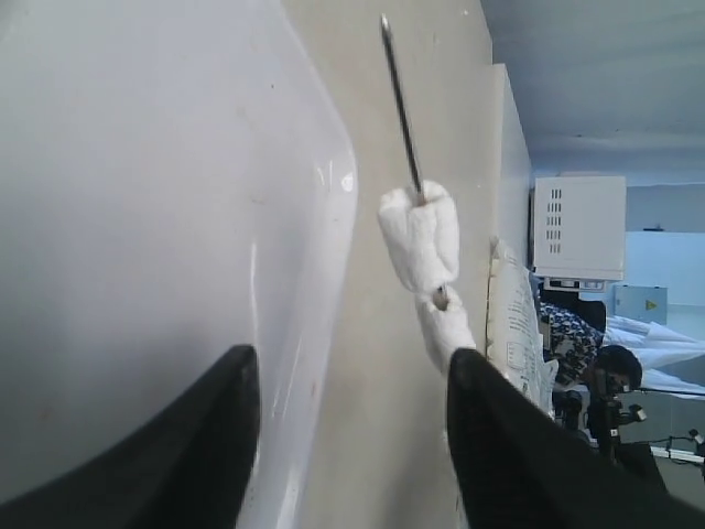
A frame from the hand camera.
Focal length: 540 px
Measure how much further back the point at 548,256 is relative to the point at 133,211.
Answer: Something like 140.9 cm.
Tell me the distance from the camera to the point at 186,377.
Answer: It's 17.2 cm away.
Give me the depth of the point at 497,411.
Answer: 8.9 cm, roughly.
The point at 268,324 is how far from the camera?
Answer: 21.9 cm from the camera.
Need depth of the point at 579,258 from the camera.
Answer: 153.0 cm from the camera.
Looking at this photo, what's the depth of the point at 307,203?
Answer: About 25.3 cm.
